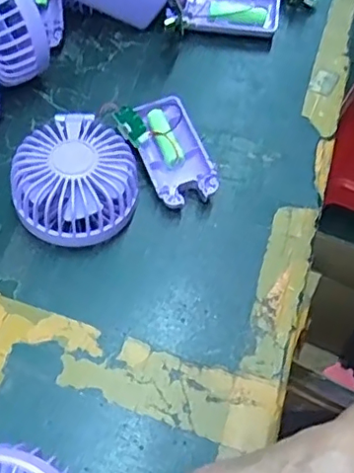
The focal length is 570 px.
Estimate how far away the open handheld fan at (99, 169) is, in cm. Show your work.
Edge pixels: (14, 207), (197, 132)
Actual size: about 14.0 cm
Size in pixels = sqrt((197 - 14)^2 + (207 - 132)^2) = 198 px
Distance from the camera = focal length * actual size / size in pixels = 570 * 14.0 / 198 = 40.3 cm
